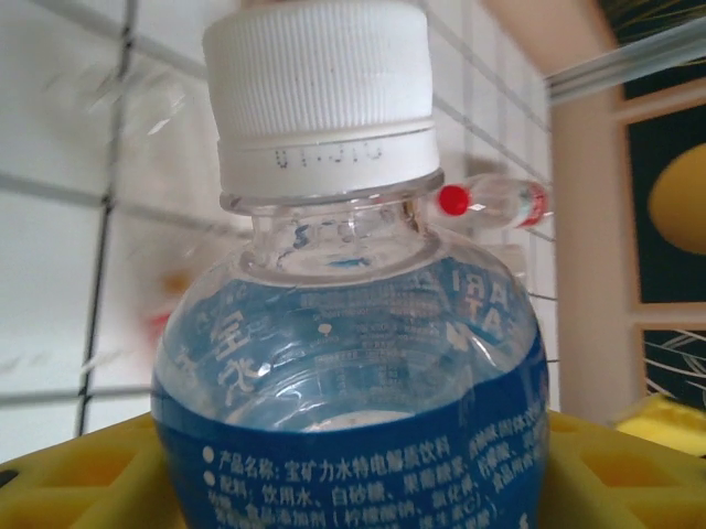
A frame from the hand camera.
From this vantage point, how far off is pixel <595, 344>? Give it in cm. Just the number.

73.6

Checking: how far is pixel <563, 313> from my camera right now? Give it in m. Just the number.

0.774

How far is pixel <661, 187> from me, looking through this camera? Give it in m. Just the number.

0.701

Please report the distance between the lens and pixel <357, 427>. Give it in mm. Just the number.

51

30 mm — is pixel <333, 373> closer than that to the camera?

No

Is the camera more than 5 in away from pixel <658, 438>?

Yes

